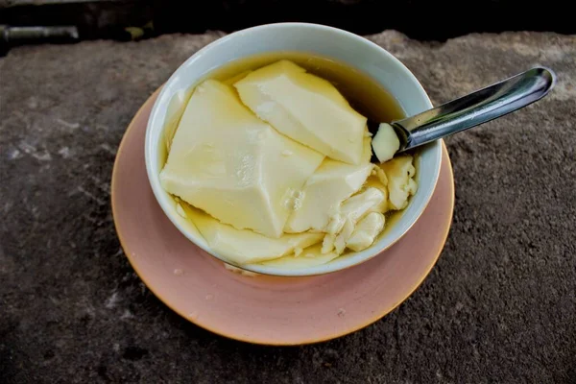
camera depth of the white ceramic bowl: 349 mm
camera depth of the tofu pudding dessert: 333 mm
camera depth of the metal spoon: 316 mm
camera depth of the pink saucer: 331 mm
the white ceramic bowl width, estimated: 122 mm
